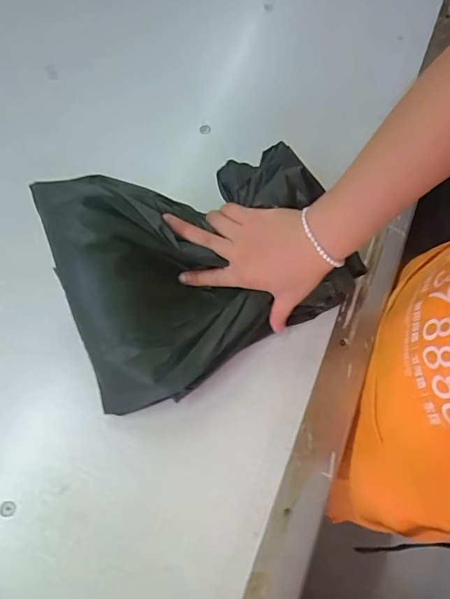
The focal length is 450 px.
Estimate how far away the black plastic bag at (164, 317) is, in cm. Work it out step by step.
Endpoints: (86, 353), (361, 258)
Actual size ≈ 28.5 cm
Size in the image = √((361 − 86)² + (353 − 258)²) = 291 px
Distance from the camera = focal length × actual size / size in the image = 450 × 28.5 / 291 = 44.1 cm
